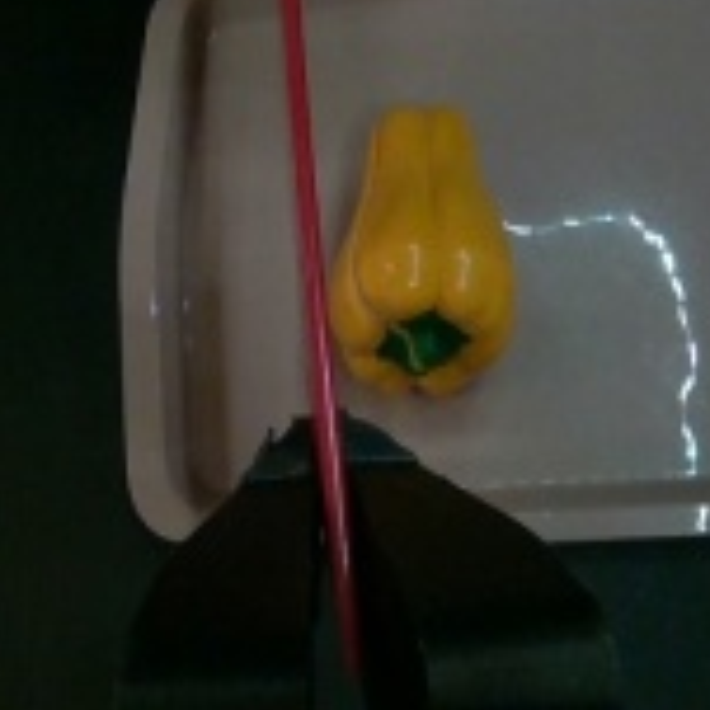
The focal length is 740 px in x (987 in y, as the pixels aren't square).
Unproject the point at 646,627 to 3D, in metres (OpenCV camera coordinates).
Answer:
(0.079, 0.055, 0.207)

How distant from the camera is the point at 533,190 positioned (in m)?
0.240

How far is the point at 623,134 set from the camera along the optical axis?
24.1 centimetres

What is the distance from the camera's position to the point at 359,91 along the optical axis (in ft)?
0.836

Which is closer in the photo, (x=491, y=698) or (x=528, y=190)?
(x=491, y=698)

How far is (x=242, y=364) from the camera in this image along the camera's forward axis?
0.763ft

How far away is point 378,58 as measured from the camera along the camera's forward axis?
257mm

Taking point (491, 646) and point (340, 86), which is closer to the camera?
point (491, 646)

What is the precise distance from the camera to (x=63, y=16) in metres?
0.278

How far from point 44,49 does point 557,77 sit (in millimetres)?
189

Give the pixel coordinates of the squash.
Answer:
(416, 246)

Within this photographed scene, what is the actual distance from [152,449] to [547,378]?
0.121 metres

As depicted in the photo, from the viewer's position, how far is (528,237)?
0.775 feet

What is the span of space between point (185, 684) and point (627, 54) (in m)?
0.227

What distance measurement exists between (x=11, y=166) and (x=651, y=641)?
0.788 ft

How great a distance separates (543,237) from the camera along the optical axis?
23.6 centimetres

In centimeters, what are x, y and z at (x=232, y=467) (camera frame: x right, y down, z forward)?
(-3.8, 2.6, 22.5)
